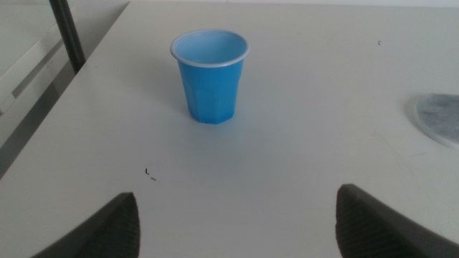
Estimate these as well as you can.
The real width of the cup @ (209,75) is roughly 6 cm.
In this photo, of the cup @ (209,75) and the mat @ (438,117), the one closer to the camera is the cup.
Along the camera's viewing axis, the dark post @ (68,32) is 41 cm out.
